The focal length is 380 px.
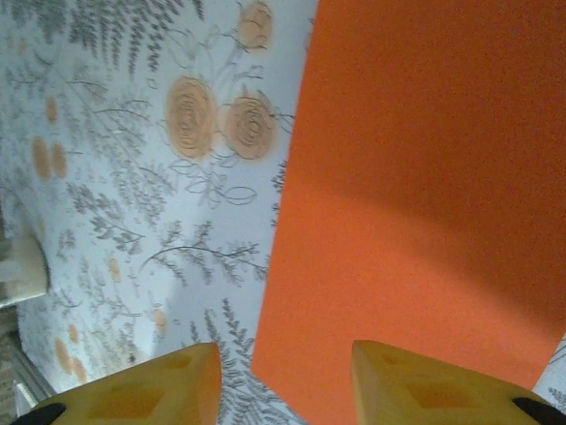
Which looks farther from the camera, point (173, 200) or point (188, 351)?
point (173, 200)

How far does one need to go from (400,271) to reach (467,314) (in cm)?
2.4

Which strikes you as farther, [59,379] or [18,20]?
[59,379]

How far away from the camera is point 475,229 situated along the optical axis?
10.8 cm

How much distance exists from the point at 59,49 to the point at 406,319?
28.9cm

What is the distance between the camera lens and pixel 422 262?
0.393 feet

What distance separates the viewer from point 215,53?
0.549ft

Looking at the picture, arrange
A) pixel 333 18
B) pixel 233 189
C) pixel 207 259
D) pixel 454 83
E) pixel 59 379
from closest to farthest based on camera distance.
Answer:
pixel 454 83 < pixel 333 18 < pixel 233 189 < pixel 207 259 < pixel 59 379

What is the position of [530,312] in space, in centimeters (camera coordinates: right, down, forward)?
(6.8, 2.7, 10.2)

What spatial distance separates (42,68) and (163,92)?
0.17 meters

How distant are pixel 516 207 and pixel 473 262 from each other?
0.02 m

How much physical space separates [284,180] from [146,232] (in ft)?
0.39

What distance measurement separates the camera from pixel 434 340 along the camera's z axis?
0.397 feet

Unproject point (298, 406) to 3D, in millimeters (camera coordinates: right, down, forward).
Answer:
(7, 87, 169)

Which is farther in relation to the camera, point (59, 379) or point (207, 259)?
point (59, 379)

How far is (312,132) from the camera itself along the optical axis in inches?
5.49

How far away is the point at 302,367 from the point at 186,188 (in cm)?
10.5

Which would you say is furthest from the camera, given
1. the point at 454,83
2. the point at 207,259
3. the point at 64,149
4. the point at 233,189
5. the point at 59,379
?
the point at 59,379

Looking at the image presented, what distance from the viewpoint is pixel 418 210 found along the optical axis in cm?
11.8

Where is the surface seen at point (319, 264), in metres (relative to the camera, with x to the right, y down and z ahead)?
(0.014, 0.020, 0.148)

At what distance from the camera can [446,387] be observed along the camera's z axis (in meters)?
0.07

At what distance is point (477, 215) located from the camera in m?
0.11

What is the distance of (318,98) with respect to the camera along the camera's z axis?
0.14 metres
